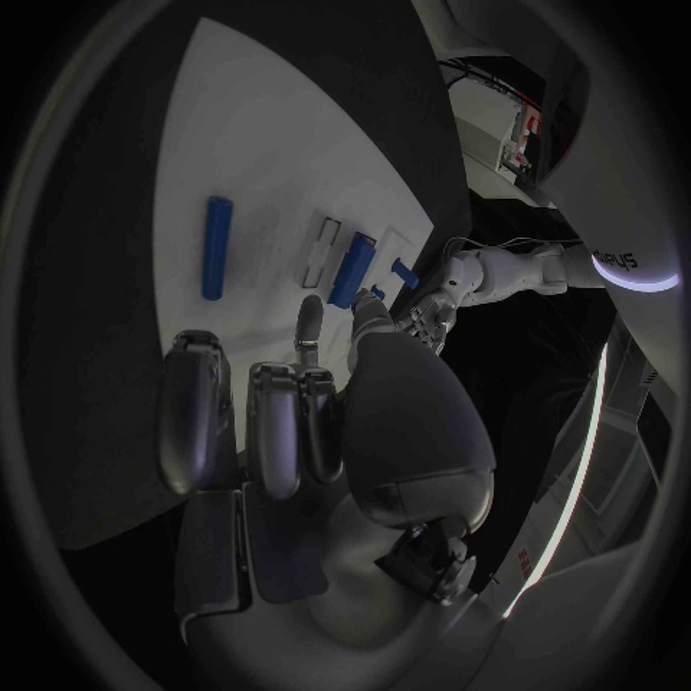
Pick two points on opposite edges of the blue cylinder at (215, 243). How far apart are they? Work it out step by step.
Real size ≈ 5.0 cm
Edge pixels: (211, 300), (220, 198)
Apparent size = sqrt((220 - 211)^2 + (300 - 198)^2) = 102 px
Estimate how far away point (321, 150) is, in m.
0.113
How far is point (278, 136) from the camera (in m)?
0.088
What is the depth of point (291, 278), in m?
0.166
